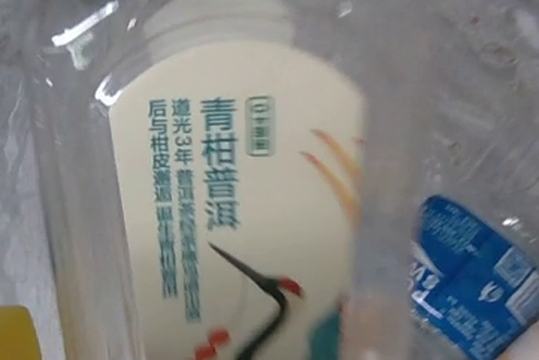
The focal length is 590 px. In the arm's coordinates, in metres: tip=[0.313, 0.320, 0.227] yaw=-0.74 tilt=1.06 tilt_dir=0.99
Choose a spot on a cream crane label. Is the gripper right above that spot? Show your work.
Cream crane label: pixel (227, 199)
Where the gripper would land: (323, 329)
Offset right in the image ≈ -0.002 m
Offset up in the image ≈ 0.009 m
Image right, in the arm's axes = (cos(yaw), sin(yaw)) = (cos(-0.74), sin(-0.74)) = (0.738, -0.674)
Image up, in the arm's axes = (-sin(yaw), cos(yaw)) = (0.674, 0.738)
Move = offset right · image right + offset up · image up = -0.002 · (0.738, -0.674) + 0.009 · (0.674, 0.738) = (0.005, 0.008) m
Goal = tip + move = (0.313, 0.320) + (0.005, 0.008) = (0.318, 0.328) m
Distance to move = √(0.005² + 0.008²) = 0.009 m
Lined up (within 0.02 m)? 0.009 < 0.02, so yes
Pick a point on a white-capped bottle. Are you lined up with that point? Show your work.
White-capped bottle: pixel (532, 354)
Where the gripper would land: (323, 329)
Offset right in the image ≈ 0.037 m
Offset up in the image ≈ 0.023 m (measured parallel to the ground, though from here the point appears below the landing spot)
Image right, in the arm's axes = (cos(yaw), sin(yaw)) = (cos(-0.74), sin(-0.74)) = (0.738, -0.674)
Image up, in the arm's axes = (-sin(yaw), cos(yaw)) = (0.674, 0.738)
Move = offset right · image right + offset up · image up = 0.037 · (0.738, -0.674) + 0.023 · (0.674, 0.738) = (0.043, -0.008) m
Goal = tip + move = (0.313, 0.320) + (0.043, -0.008) = (0.356, 0.312) m
Distance to move = √(0.043² + (-0.008)²) = 0.044 m
Lined up (within 0.02 m)? 0.044 ≥ 0.02, so no
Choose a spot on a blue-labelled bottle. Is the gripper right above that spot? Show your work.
Blue-labelled bottle: pixel (480, 278)
Where the gripper would land: (323, 329)
Offset right in the image ≈ 0.022 m
Offset up in the image ≈ 0.051 m
Image right, in the arm's axes = (cos(yaw), sin(yaw)) = (cos(-0.74), sin(-0.74)) = (0.738, -0.674)
Image up, in the arm's axes = (-sin(yaw), cos(yaw)) = (0.674, 0.738)
Move = offset right · image right + offset up · image up = 0.022 · (0.738, -0.674) + 0.051 · (0.674, 0.738) = (0.051, 0.023) m
Goal = tip + move = (0.313, 0.320) + (0.051, 0.023) = (0.364, 0.343) m
Distance to move = √(0.051² + 0.023²) = 0.056 m
Lined up (within 0.02 m)? 0.056 ≥ 0.02, so no
